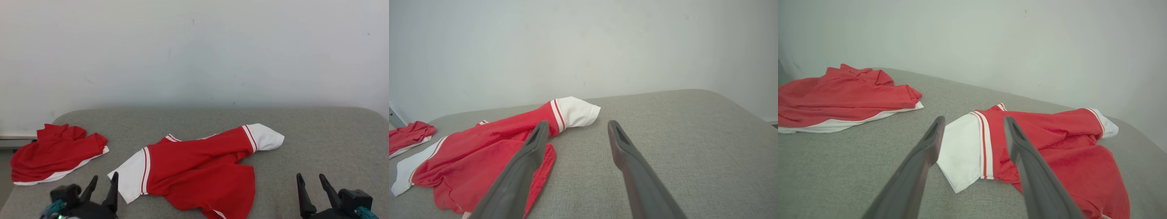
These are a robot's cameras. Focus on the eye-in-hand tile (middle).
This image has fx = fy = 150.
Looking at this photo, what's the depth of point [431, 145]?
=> roughly 0.372 meters
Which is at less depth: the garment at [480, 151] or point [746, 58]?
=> the garment at [480, 151]
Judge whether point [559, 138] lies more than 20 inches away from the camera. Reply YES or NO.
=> NO
